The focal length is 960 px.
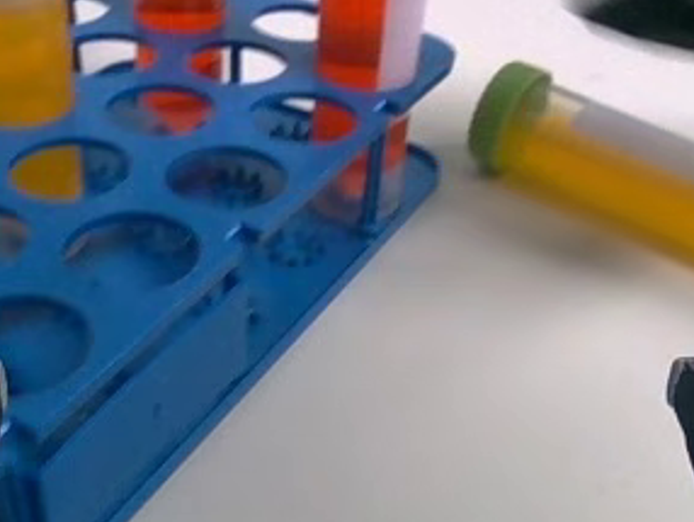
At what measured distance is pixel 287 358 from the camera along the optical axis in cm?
24.1

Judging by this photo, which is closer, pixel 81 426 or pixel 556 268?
pixel 81 426

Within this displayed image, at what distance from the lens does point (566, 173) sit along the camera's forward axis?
0.306 m

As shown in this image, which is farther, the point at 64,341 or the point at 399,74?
the point at 399,74

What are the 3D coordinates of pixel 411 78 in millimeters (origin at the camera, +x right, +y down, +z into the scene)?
(17, -51, 276)

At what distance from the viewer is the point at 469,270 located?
11.06 inches

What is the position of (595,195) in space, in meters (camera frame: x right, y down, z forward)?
(0.075, -0.020, 0.302)

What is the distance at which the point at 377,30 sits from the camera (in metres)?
0.262

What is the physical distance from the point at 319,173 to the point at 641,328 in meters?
0.104

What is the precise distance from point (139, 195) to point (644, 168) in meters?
0.157

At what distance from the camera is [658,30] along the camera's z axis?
25.8cm

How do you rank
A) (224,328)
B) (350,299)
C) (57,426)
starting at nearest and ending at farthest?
(57,426) < (224,328) < (350,299)

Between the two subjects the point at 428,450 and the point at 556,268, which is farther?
the point at 556,268

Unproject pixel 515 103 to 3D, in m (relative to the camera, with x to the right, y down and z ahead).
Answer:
(0.051, -0.049, 0.307)

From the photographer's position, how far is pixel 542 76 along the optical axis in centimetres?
30.8

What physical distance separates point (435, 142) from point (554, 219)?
0.057 metres

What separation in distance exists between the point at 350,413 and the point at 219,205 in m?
0.058

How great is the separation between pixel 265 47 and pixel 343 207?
5.2 centimetres

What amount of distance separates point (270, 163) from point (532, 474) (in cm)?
9.4

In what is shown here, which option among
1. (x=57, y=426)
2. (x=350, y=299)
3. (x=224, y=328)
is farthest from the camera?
(x=350, y=299)

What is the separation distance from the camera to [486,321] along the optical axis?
263 millimetres

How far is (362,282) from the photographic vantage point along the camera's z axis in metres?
0.270

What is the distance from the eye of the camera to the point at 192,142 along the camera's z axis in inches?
9.10
